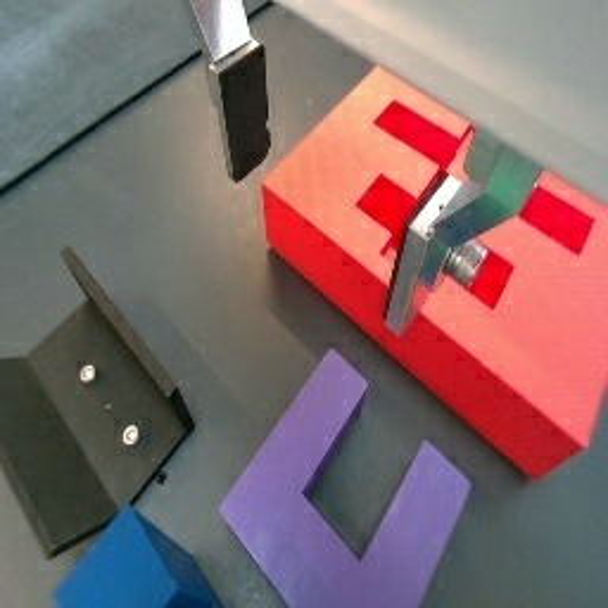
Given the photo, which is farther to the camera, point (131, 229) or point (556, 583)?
point (131, 229)

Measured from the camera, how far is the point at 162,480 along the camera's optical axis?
9.21 inches

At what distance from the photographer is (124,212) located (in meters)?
0.333

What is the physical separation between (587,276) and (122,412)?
0.311 metres

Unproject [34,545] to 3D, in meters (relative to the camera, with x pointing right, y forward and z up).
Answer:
(-0.156, 0.218, -0.108)

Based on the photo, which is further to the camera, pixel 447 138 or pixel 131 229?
pixel 131 229

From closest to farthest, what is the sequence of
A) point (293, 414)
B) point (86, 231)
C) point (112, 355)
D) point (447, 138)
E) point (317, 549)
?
point (317, 549) < point (293, 414) < point (112, 355) < point (447, 138) < point (86, 231)

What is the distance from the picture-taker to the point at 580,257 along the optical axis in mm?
242

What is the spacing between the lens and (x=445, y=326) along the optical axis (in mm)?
219

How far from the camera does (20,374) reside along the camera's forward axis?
0.250 meters

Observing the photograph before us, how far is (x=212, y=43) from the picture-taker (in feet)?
0.467

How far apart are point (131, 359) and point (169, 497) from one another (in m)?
0.079

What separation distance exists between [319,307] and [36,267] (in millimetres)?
237

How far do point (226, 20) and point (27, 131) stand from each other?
0.311 m

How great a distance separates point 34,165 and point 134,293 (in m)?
0.164

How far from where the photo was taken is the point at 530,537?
21.9 cm

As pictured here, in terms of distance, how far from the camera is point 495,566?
0.213 meters

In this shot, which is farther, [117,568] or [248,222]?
[248,222]

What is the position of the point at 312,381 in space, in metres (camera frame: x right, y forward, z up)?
(0.009, 0.230, -0.036)

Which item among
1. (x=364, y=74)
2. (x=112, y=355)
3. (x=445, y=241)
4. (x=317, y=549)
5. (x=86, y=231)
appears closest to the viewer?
(x=445, y=241)

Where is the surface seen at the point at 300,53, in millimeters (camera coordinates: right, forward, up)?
(4, 445, 227)

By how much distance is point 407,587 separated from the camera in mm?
183

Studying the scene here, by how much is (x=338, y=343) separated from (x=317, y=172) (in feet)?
0.319
